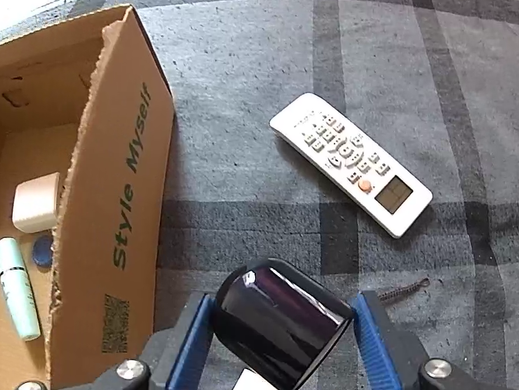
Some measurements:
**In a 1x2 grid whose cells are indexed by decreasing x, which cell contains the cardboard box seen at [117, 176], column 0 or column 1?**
column 1

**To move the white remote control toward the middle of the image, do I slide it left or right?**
left

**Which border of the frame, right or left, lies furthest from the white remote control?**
left

